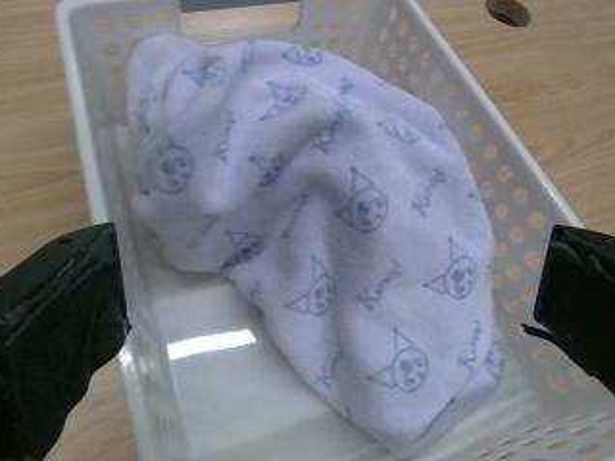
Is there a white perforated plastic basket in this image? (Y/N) Y
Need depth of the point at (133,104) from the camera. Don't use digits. twenty-three centimetres
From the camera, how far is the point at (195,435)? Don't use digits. twenty centimetres
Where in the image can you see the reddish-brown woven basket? no reddish-brown woven basket visible
